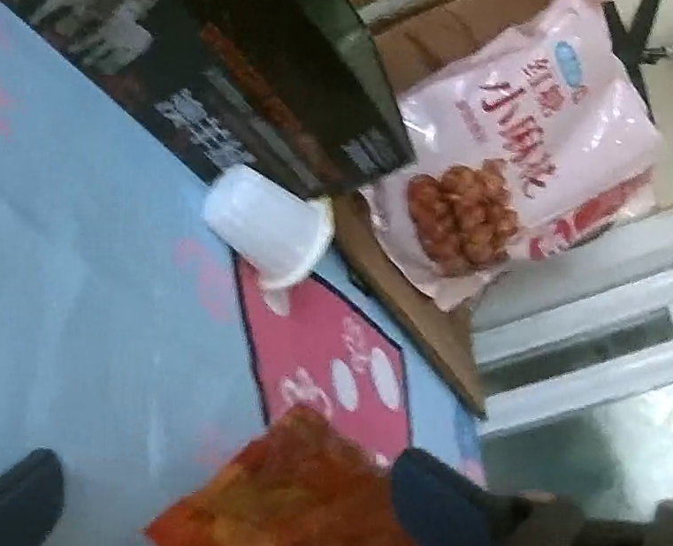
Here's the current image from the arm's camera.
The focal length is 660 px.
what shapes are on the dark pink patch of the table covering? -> white ovals and pale squiggly markings
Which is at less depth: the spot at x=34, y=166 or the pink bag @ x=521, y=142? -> spot at x=34, y=166
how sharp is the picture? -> it's pretty soft and blurry, with fine details smeared.
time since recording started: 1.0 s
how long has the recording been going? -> 1.0 s
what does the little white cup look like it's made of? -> it looks like it's made of plastic.
